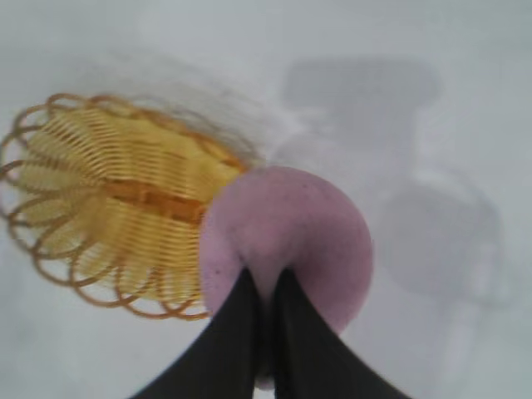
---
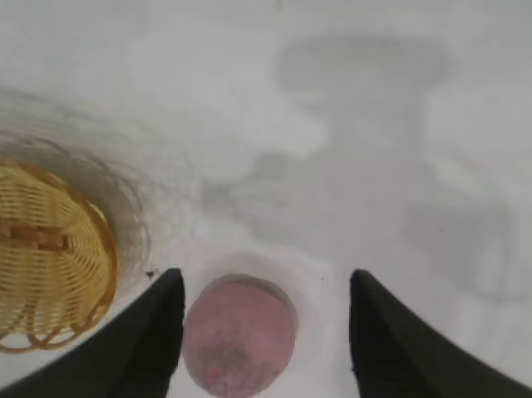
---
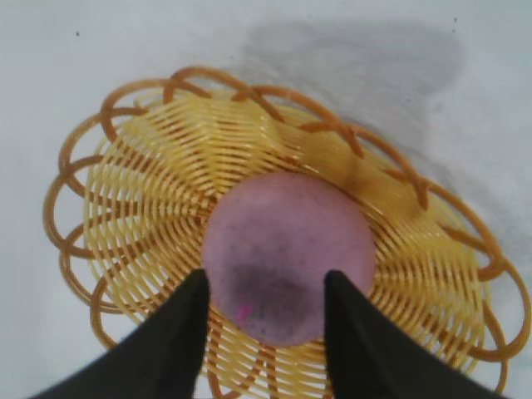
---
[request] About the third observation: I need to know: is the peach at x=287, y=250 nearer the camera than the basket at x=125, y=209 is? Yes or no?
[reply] Yes
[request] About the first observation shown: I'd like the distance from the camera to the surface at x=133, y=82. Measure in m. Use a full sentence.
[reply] The distance between the lens and the surface at x=133, y=82 is 0.287 metres.
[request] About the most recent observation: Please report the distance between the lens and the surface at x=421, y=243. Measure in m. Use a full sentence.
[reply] The surface at x=421, y=243 is at a depth of 0.155 metres.
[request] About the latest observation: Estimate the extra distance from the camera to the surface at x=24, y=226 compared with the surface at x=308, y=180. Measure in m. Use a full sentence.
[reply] The range offset of the surface at x=24, y=226 beyond the surface at x=308, y=180 is 0.066 metres.
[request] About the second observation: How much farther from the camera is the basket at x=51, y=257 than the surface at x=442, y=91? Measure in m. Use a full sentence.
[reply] The extra depth of the basket at x=51, y=257 over the surface at x=442, y=91 is 0.051 metres.
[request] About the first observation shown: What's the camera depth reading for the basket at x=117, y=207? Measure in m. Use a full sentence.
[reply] Relative to the camera, the basket at x=117, y=207 sits at a depth of 0.285 metres.
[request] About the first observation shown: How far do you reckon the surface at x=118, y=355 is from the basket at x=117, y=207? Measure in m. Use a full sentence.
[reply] Between the surface at x=118, y=355 and the basket at x=117, y=207, the distance is 0.114 metres.
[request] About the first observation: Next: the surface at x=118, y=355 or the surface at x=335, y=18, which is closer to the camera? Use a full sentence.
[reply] Looking at the surface at x=118, y=355 and the surface at x=335, y=18, the camera sits closer to the surface at x=335, y=18.
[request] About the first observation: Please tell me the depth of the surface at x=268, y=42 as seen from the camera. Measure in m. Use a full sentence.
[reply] Seen from the camera, the surface at x=268, y=42 lies at a depth of 0.267 metres.
